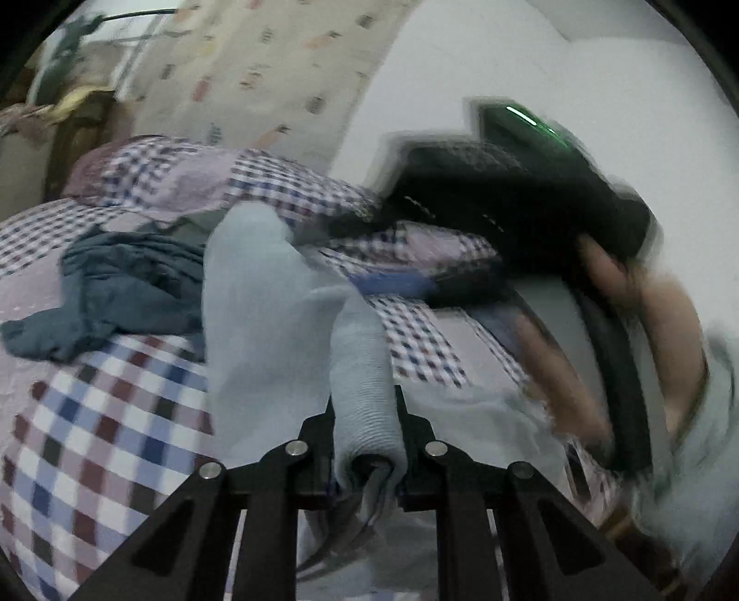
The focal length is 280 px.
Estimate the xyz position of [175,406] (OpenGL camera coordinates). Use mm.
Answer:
(-183, -84, -220)

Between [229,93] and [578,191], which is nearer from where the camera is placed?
[578,191]

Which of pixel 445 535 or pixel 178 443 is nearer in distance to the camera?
pixel 445 535

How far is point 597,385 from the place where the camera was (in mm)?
77

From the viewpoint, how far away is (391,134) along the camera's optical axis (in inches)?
47.23

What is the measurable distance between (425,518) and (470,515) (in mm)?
242

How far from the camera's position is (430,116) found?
46.49 inches

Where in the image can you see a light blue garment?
[258, 296]

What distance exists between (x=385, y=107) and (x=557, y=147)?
4.688ft

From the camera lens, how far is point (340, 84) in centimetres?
101.6

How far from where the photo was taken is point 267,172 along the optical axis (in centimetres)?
80.3

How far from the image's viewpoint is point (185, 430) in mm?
206

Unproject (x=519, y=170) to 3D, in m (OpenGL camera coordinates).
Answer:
(0.043, 0.041, -0.062)

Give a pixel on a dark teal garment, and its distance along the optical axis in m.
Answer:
(124, 286), 0.279 m

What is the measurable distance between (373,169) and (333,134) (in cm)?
27.3

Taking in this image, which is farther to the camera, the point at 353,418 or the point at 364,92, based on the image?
the point at 364,92

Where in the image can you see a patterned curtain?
[258,79]

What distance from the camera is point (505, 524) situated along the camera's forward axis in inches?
2.14

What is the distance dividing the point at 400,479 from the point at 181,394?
0.845ft

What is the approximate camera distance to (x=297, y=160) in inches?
46.06
